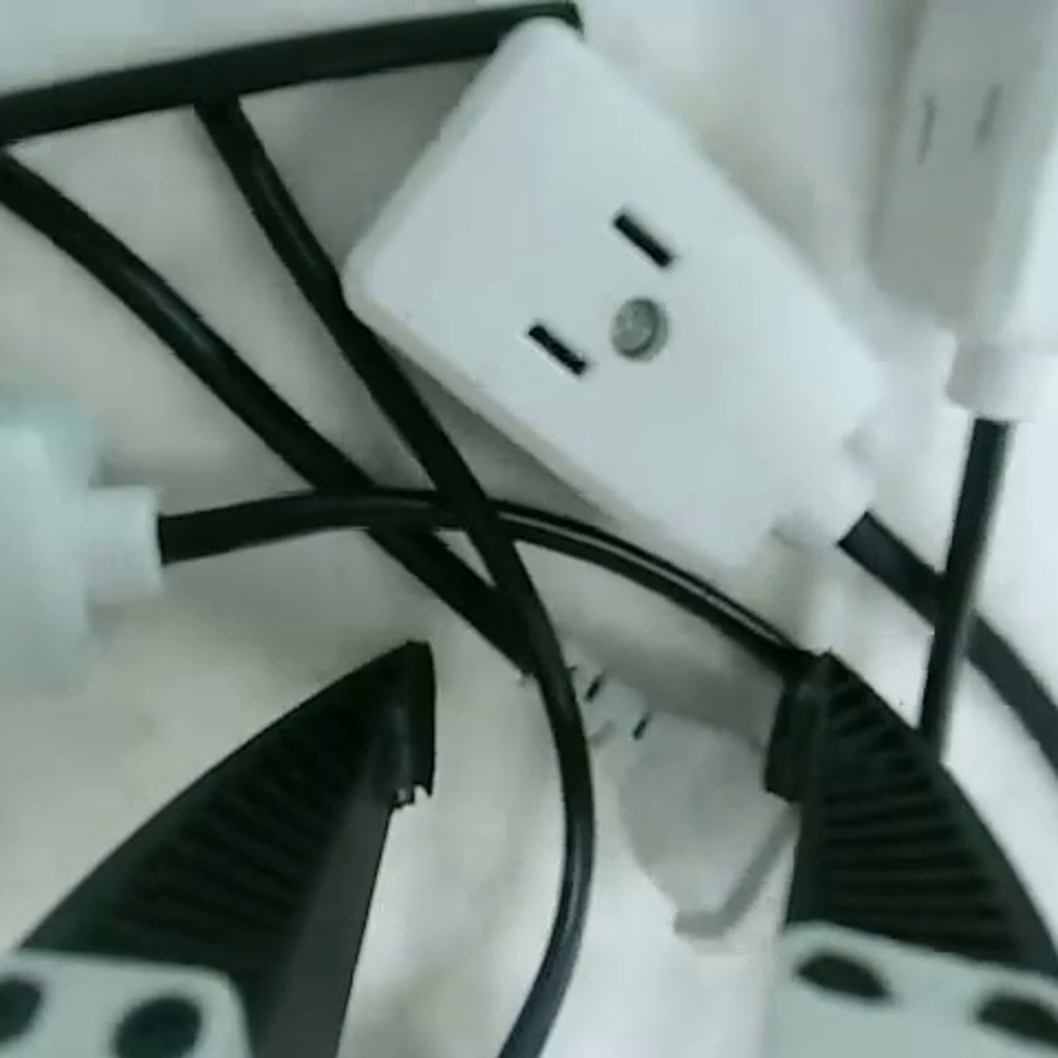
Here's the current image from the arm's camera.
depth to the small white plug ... 0.124 m.
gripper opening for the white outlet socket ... 0.029 m.
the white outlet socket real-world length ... 0.053 m.
